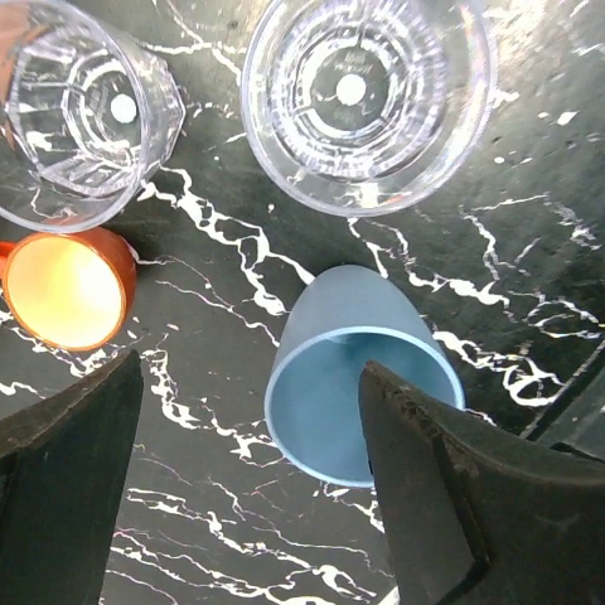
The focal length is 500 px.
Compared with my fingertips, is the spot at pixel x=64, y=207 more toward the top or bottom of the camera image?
top
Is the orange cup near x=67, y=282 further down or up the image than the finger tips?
up
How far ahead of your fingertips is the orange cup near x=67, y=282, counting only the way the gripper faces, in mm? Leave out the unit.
87
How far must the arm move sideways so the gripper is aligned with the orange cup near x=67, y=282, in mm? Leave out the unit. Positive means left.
92
